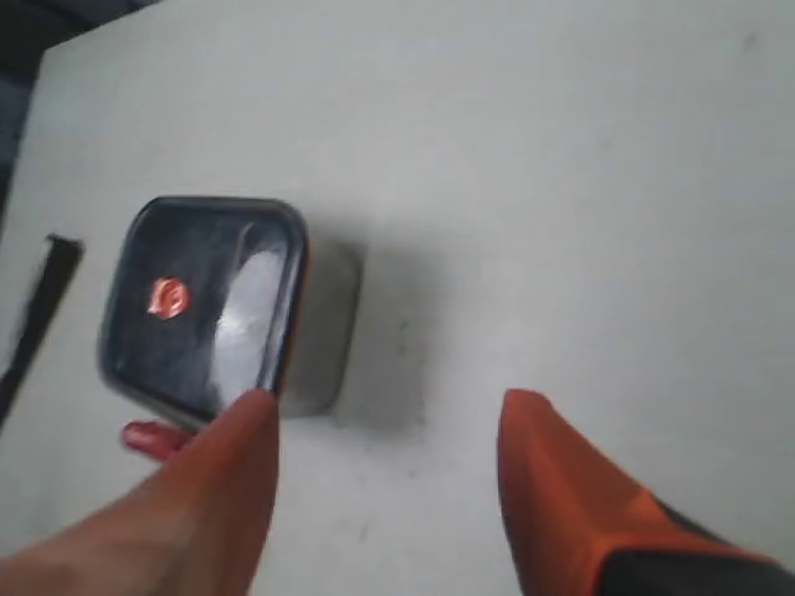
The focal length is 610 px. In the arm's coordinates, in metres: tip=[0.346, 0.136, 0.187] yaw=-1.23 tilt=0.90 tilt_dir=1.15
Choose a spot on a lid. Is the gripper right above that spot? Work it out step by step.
Lid: at (200, 323)
Spot straight below the gripper: (702, 423)
Offset right in the picture ≈ -0.283 m
Offset up in the picture ≈ 0.057 m
Picture right, in the arm's axes = (cos(yaw), sin(yaw)) = (cos(-1.23), sin(-1.23)) = (0.334, -0.942)
Picture up, in the arm's axes = (-sin(yaw), cos(yaw)) = (0.942, 0.334)
Move = offset right × picture right + offset up × picture up = -0.283 × (0.334, -0.942) + 0.057 × (0.942, 0.334) = (-0.041, 0.286) m
Target = tip + move = (0.346, 0.136) + (-0.041, 0.286) = (0.305, 0.422) m
Distance to move = √((-0.041)² + 0.286²) = 0.289 m
Lined up (within 0.02 m)? 0.289 ≥ 0.02, so no
